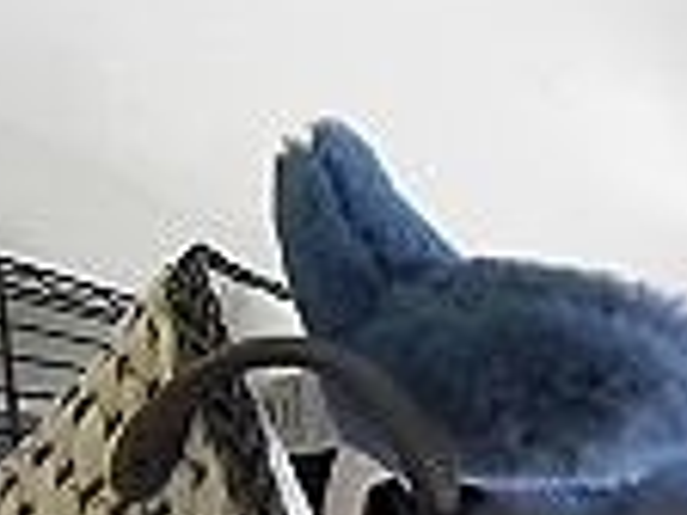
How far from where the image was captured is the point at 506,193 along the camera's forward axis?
2.441 ft

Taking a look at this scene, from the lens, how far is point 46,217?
0.482m

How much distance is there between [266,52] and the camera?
483 mm

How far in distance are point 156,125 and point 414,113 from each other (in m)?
0.269

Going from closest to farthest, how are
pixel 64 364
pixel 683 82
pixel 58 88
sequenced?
1. pixel 58 88
2. pixel 64 364
3. pixel 683 82

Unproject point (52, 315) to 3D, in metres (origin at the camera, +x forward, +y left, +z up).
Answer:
(0.533, 0.292, -0.058)

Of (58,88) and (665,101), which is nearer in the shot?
(58,88)

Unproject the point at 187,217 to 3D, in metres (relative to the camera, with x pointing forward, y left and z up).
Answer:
(0.558, 0.161, 0.041)

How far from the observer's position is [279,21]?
0.471 meters

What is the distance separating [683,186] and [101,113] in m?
0.927

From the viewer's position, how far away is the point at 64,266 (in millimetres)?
517

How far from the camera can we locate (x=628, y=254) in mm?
1024

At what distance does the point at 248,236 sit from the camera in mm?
613

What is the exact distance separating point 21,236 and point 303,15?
319mm

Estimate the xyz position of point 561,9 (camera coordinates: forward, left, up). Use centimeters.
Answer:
(59.3, -22.8, 26.1)

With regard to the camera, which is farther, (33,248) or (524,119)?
(524,119)

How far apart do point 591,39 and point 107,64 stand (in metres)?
0.520

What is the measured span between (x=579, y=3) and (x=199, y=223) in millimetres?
464

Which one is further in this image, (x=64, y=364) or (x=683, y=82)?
(x=683, y=82)

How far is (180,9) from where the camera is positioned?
42.9cm

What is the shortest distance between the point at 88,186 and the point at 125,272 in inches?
4.29

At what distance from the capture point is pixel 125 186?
1.654ft

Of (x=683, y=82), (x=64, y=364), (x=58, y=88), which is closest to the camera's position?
(x=58, y=88)
